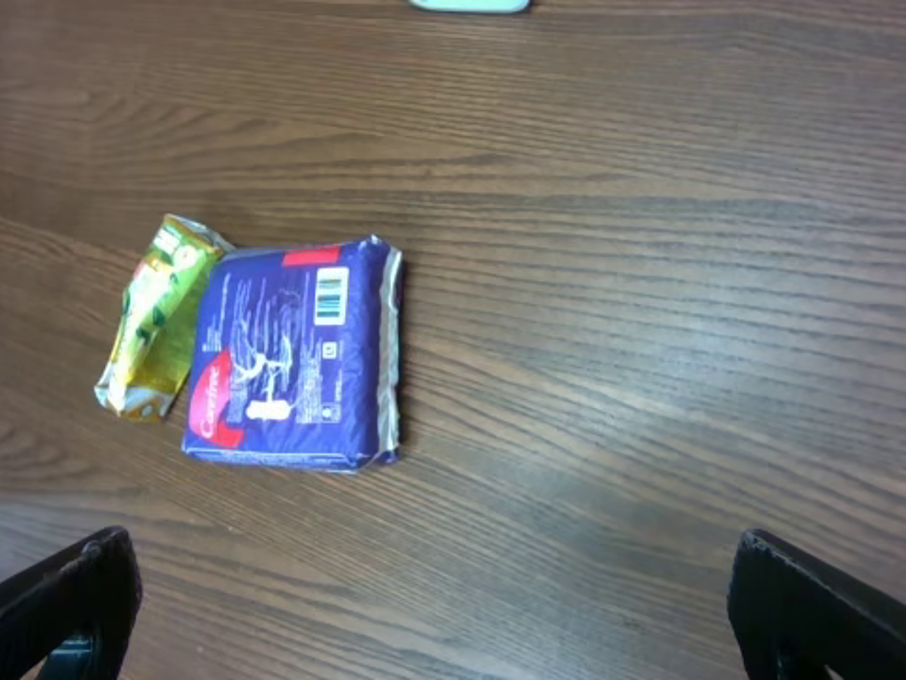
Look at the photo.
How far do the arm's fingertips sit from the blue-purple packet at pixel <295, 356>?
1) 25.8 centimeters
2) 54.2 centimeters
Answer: 1)
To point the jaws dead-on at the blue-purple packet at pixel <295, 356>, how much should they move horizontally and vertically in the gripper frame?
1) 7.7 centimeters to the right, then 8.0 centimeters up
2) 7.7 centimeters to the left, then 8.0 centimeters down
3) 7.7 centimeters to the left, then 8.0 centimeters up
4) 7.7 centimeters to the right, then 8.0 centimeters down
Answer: 2)
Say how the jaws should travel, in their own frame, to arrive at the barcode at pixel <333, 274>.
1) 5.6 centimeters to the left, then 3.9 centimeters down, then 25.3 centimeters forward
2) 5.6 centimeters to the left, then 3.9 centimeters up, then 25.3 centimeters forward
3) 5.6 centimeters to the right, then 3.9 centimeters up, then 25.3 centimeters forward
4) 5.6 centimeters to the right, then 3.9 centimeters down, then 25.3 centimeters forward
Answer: 1)
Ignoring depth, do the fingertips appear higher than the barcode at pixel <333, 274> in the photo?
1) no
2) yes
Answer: 1)
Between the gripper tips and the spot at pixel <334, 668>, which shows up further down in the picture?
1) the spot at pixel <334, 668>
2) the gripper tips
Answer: 1)
